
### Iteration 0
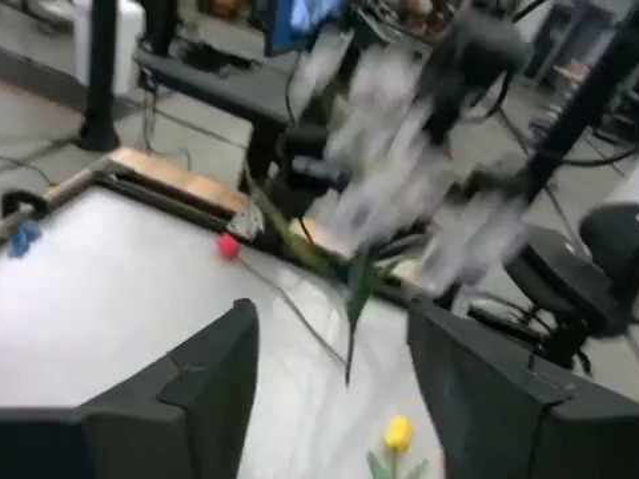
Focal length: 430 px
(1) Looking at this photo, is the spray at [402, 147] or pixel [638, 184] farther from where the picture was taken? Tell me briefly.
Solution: Pixel [638, 184].
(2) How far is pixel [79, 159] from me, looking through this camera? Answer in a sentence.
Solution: The camera is 2.4m from pixel [79, 159].

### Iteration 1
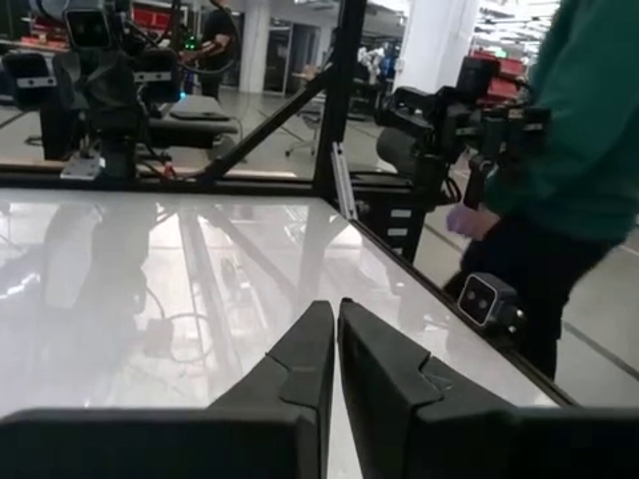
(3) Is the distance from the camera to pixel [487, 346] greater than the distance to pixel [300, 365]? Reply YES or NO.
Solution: YES
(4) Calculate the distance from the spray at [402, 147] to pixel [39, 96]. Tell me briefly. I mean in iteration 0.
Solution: Around 3.2m.
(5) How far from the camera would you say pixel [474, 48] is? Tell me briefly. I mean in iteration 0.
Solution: Estimated at 0.3m.
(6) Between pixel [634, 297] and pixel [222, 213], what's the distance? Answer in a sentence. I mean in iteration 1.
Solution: My estimate is 3.1m.
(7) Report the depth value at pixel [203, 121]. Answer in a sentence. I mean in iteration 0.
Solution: It's 3.3m away.
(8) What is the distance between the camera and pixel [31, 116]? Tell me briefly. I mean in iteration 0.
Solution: Roughly 2.5m from the viewpoint.
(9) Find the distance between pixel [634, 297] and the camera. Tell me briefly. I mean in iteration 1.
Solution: Roughly 2.9m from the viewpoint.
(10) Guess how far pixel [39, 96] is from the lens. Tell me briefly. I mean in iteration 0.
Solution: Somewhere near 2.7m.
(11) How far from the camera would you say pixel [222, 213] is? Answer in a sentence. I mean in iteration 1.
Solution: Its depth is about 0.7m.
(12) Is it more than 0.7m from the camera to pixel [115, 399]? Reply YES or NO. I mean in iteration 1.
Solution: NO
